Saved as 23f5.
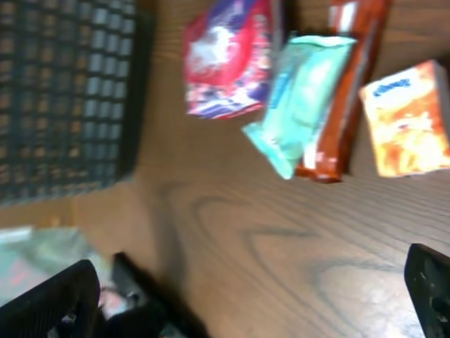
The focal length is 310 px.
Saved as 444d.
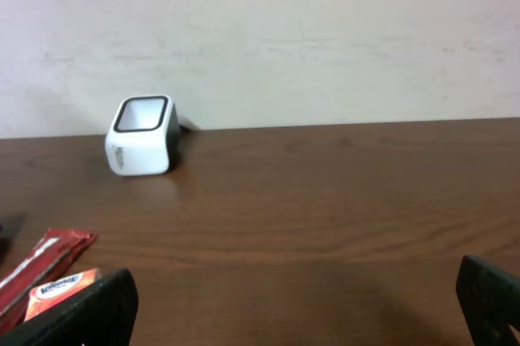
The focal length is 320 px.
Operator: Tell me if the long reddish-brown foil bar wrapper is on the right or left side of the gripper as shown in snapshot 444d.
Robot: left
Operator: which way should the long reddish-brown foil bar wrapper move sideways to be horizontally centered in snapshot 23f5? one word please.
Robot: left
